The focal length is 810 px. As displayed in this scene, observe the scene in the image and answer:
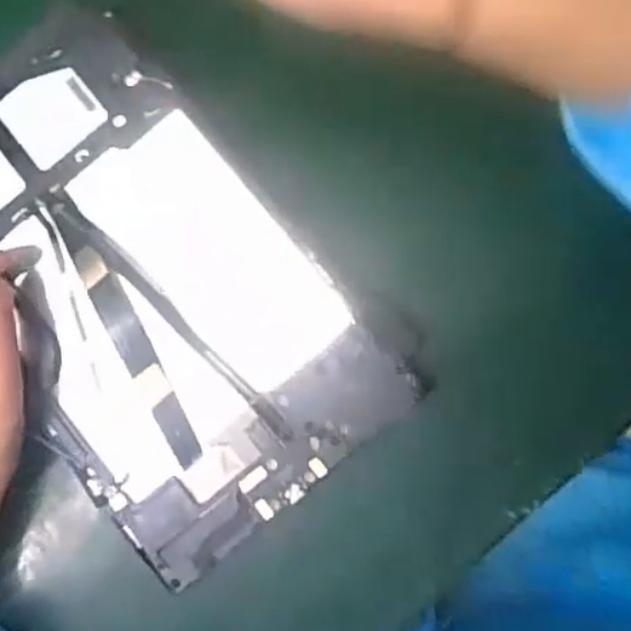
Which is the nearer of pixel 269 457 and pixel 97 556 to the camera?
pixel 269 457

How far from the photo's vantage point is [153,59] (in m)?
0.394

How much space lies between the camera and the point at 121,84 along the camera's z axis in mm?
381

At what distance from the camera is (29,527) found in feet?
1.361

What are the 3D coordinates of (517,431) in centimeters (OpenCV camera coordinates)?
(9.7, 5.5, 39.8)

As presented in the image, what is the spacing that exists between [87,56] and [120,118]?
35 millimetres

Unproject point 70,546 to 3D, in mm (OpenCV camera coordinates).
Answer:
(-126, 119, 417)

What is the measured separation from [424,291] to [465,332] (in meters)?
0.030

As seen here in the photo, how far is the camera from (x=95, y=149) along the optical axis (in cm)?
38.1

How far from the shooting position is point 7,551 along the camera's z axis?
1.352 feet

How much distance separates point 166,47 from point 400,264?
161 mm

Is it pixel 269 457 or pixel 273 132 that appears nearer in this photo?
pixel 269 457

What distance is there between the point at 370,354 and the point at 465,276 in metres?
0.076

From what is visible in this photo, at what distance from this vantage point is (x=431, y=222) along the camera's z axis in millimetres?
412

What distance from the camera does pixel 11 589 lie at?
410mm

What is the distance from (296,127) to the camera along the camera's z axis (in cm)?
41.6

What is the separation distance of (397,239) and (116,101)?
15.6 centimetres

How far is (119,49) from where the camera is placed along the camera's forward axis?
1.253 ft

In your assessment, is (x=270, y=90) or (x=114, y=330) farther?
(x=270, y=90)

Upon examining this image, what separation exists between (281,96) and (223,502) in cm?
20.2

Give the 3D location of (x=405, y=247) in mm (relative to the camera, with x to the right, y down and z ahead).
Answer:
(46, -35, 420)
